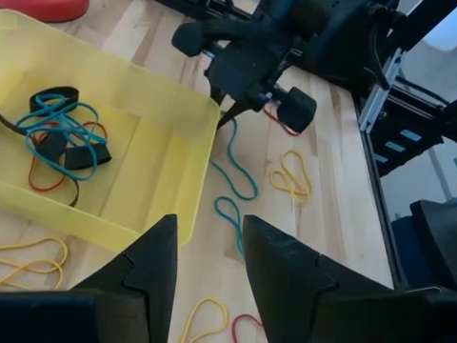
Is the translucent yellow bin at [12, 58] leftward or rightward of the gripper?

Left.

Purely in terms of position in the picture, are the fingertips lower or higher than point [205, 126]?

Lower.

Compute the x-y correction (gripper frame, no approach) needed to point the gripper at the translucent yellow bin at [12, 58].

20.6 centimetres left, then 6.0 centimetres up.

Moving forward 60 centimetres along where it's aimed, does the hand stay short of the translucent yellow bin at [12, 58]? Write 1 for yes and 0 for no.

0

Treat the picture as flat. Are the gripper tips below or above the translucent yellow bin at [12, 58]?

Below.

